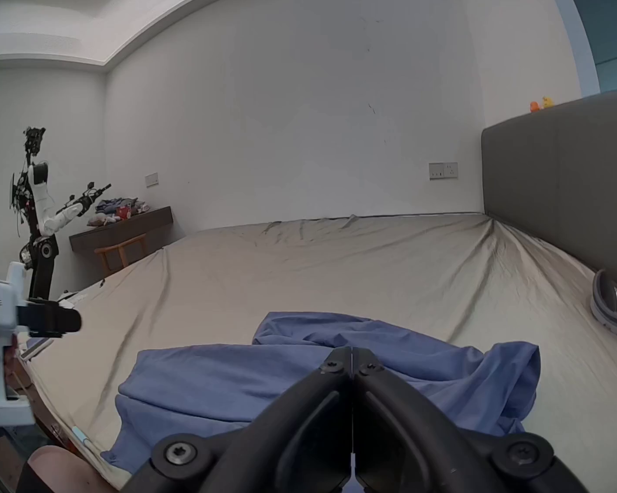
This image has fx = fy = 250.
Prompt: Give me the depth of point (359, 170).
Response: It's about 1.36 m away.

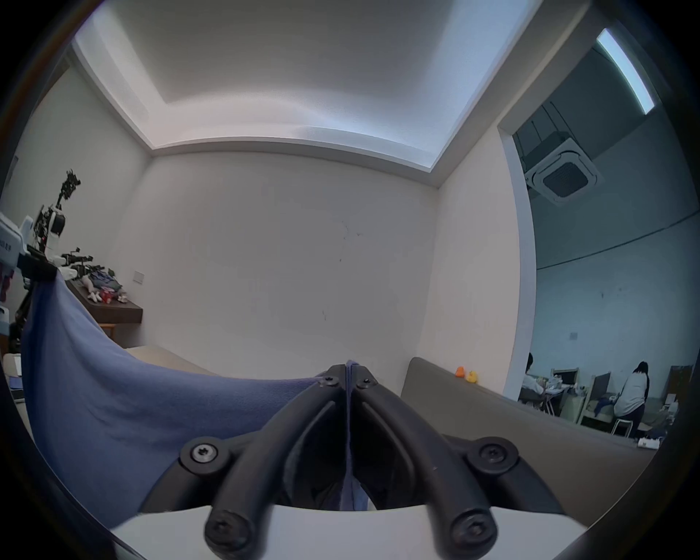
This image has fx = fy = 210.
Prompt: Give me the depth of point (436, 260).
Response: It's about 1.38 m away.

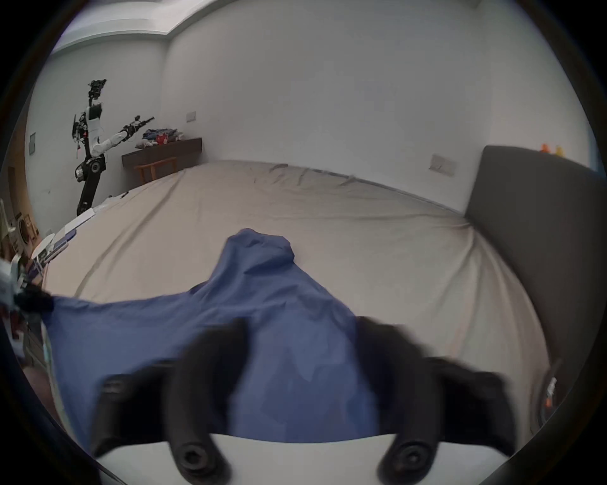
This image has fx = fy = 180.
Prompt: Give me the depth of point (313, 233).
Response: It's about 0.43 m away.

